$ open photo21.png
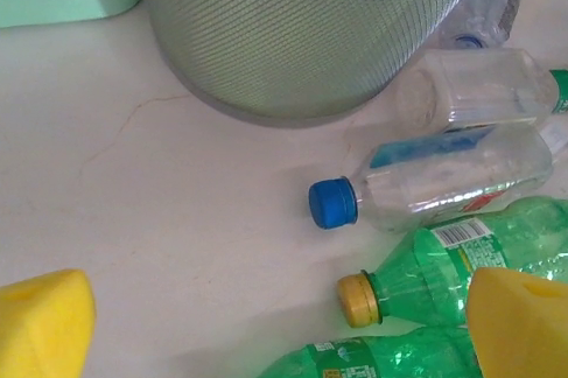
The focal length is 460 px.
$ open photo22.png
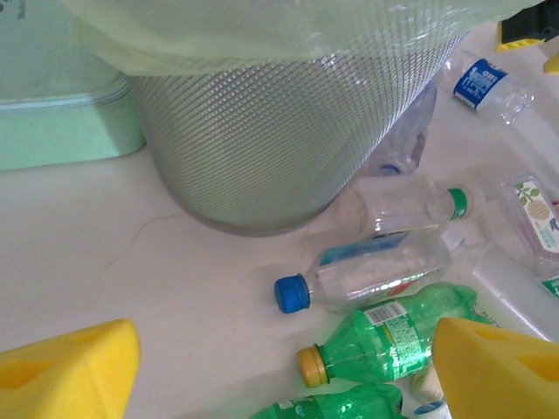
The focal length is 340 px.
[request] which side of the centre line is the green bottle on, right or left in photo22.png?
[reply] Right.
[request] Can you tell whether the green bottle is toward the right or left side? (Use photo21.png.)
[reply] Right.
